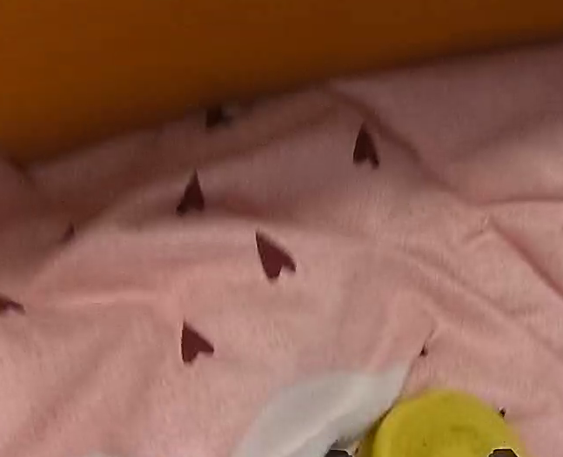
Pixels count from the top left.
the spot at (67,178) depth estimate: 213 mm
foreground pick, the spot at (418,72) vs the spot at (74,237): the spot at (74,237)
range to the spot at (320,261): 199 mm
